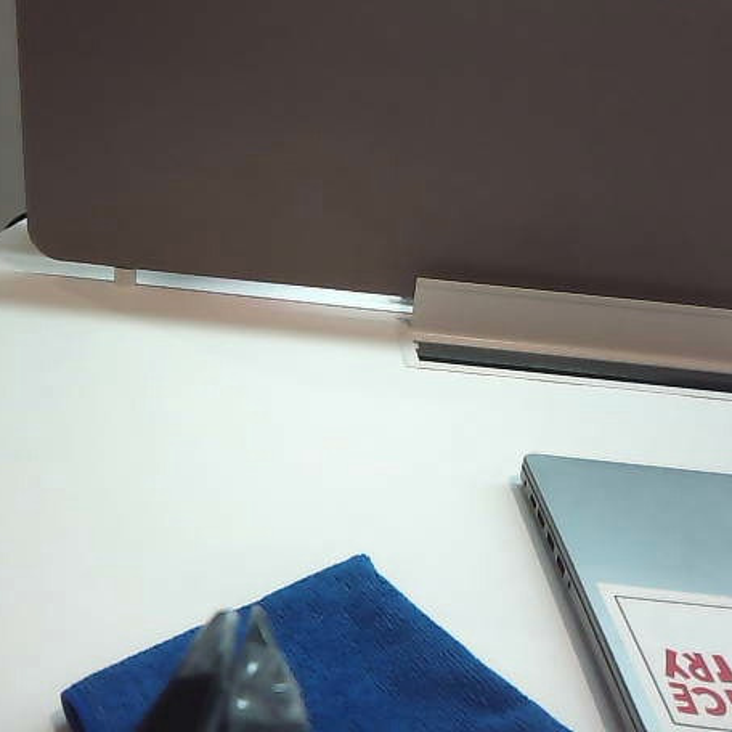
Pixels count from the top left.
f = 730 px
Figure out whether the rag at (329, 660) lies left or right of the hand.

right

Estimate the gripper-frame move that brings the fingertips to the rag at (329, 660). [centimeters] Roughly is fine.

right 2 centimeters, down 19 centimeters and forward 15 centimeters

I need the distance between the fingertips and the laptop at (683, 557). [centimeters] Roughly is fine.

about 38 centimeters

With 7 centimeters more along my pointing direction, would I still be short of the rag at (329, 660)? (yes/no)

yes

